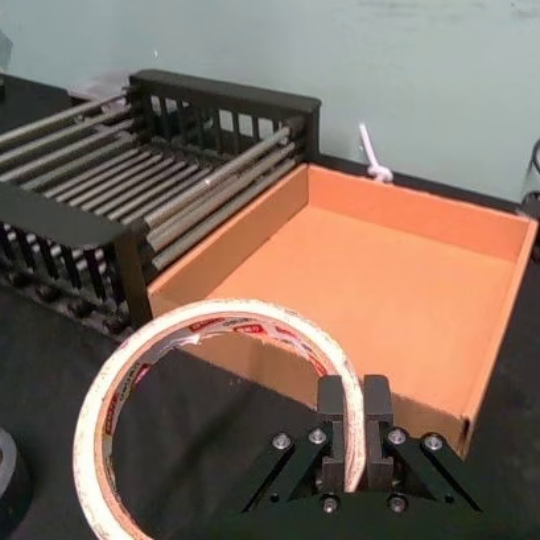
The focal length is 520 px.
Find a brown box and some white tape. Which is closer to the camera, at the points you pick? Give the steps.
Brown box: at (408, 275), depth ≈ 39.1 cm
White tape: at (206, 318), depth ≈ 19.2 cm
Compare the depths: 19.2 < 39.1
Closer to the camera: white tape
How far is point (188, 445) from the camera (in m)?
0.269
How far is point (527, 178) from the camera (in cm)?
48.1
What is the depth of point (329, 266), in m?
0.400
